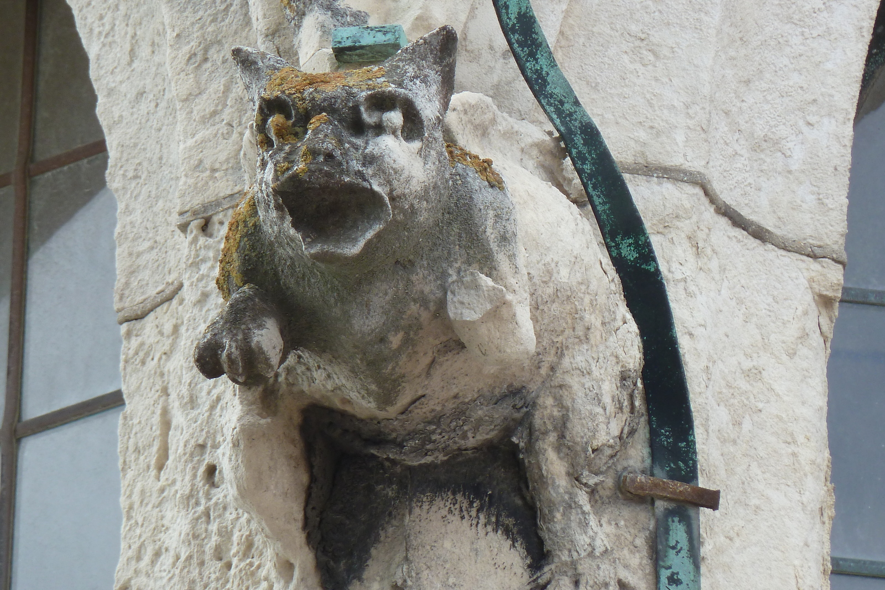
Prompt: Pixel (394, 190) or pixel (755, 361): which one is farther away from the camera?
Response: pixel (755, 361)

Prompt: Depth reading at the rusty iron pin near (668, 490) (m)? Digits only.
Response: 1.40

Prompt: What distance separates pixel (755, 361) from the rusty iron pin near (668, 490) (m)? Digits only.
Response: 0.21

Prompt: Pixel (753, 288) closer than 1 m to the lens? Answer yes or no.
Response: No.

Prompt: Estimate the distance from the camera to pixel (525, 198). I need it in m. Digits only.
Response: 1.35

Prompt: Judging from the image, how far is pixel (394, 190) from pixel (753, 288) (m)? Digits only.
Response: 0.51

